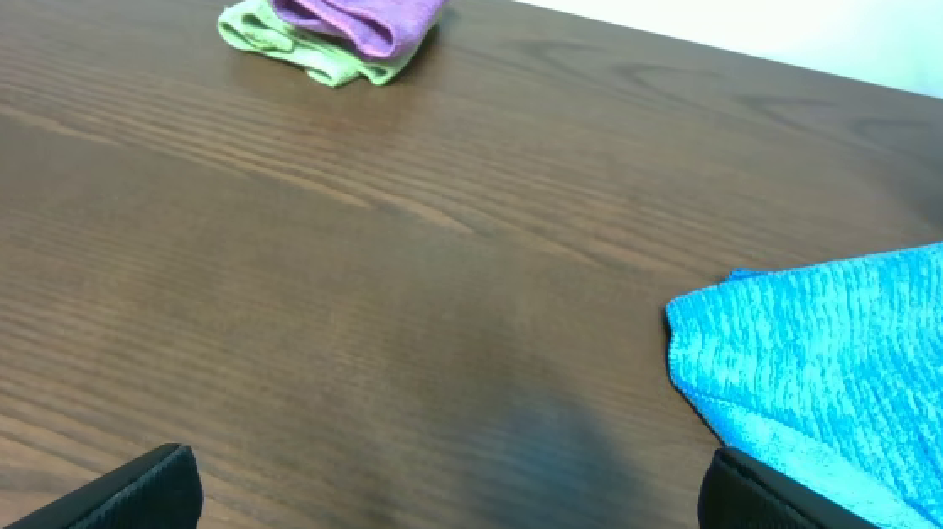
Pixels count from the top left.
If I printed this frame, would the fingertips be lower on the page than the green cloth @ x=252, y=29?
yes

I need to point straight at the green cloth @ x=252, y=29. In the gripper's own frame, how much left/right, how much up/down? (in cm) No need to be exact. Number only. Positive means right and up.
-14, 6

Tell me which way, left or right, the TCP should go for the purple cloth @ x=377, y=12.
left

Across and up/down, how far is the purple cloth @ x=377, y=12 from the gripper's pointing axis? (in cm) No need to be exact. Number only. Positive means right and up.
-5, 7

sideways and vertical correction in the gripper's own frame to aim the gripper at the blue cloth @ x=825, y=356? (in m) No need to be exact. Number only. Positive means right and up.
0.19, -0.08

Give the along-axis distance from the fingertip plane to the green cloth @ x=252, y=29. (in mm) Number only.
364

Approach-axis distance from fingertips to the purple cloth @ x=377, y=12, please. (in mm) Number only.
344

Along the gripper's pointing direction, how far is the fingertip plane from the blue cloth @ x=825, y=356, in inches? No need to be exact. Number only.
6

